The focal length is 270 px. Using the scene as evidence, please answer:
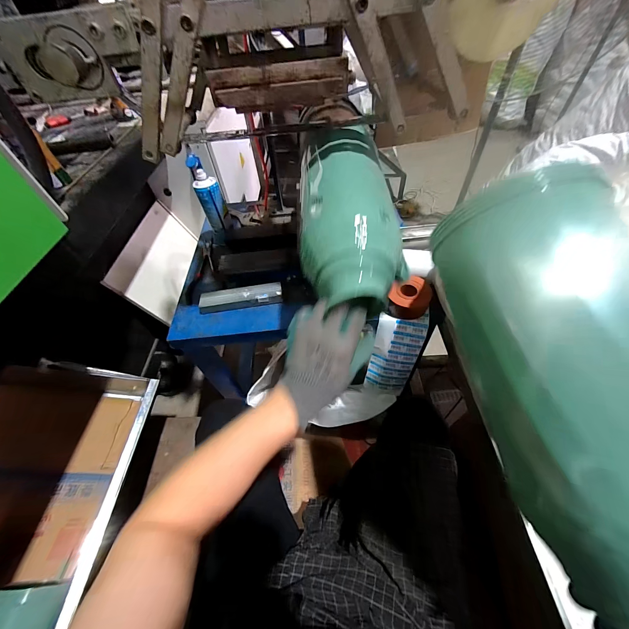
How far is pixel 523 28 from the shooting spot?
13.67 inches

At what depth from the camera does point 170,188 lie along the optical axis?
1.283 meters

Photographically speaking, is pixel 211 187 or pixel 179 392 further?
pixel 179 392

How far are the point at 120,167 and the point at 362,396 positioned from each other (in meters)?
1.125

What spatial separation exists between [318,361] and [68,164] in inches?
44.76

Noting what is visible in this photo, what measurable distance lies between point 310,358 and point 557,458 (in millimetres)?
225

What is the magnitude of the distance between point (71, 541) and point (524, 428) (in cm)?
112.4

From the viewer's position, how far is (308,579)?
1.352ft

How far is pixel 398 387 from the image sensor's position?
71.6 cm

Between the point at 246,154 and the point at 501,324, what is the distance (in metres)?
1.733

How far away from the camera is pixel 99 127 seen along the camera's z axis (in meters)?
1.062

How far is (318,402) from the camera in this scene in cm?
32.6

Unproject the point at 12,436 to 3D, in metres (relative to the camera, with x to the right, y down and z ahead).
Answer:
(-0.851, 0.343, 0.761)

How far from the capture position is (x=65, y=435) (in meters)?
0.899

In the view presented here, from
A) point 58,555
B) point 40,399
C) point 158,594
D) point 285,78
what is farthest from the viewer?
point 40,399

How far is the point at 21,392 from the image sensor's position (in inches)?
30.44

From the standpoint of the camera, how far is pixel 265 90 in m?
0.379

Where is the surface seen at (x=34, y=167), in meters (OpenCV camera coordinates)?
(-0.646, -0.340, 0.625)

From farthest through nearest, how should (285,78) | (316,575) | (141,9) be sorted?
(316,575)
(285,78)
(141,9)

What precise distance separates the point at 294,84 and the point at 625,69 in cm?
174.9

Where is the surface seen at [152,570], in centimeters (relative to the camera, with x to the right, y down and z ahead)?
(-14.9, 23.6, 24.9)

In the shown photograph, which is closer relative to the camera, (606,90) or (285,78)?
(285,78)

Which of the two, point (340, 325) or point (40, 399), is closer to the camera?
point (340, 325)
